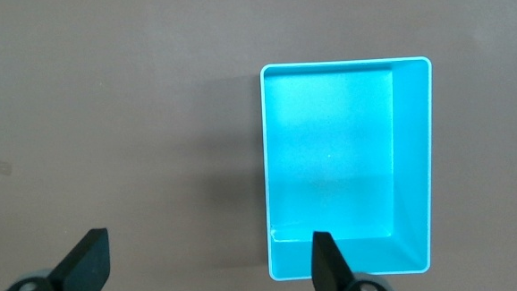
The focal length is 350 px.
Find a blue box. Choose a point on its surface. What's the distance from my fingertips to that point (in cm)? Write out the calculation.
Where the fingertips would meet: at (213, 240), depth ≈ 16.4 cm
Blue box: at (346, 125), depth ≈ 59.1 cm
Ahead = object depth - fingertip depth = 59.1 - 16.4 = 42.7 cm
Right of the fingertips ≈ 19.9 cm
Down from the fingertips ≈ -4.0 cm
Total distance = √(ahead² + right² + down²) = √(42.7² + 19.9² + (-4.0)²) = 47.3 cm
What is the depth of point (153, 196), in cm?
60.2
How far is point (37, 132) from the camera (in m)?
0.593
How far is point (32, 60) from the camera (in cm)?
58.2
